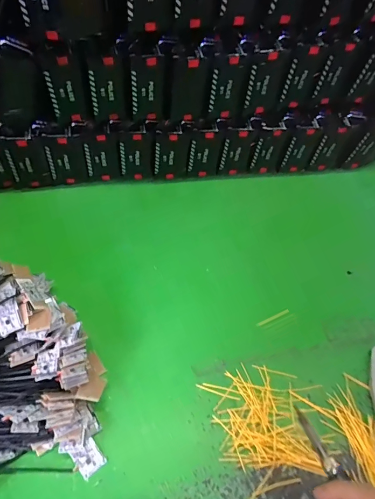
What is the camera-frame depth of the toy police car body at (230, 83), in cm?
53.1
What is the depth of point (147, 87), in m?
0.502
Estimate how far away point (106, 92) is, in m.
0.497
